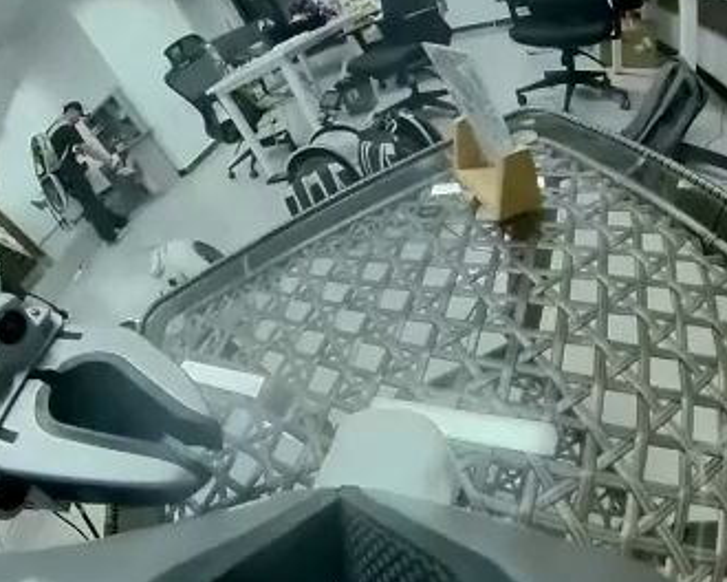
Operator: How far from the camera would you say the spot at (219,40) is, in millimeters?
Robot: 1790 mm.
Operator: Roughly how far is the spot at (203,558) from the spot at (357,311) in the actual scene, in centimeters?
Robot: 23.8 cm.
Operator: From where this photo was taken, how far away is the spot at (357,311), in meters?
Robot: 0.290 m.
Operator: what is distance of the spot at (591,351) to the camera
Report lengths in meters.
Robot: 0.197 m.
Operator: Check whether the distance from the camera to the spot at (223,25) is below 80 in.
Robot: No.
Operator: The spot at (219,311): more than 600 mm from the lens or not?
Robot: No.
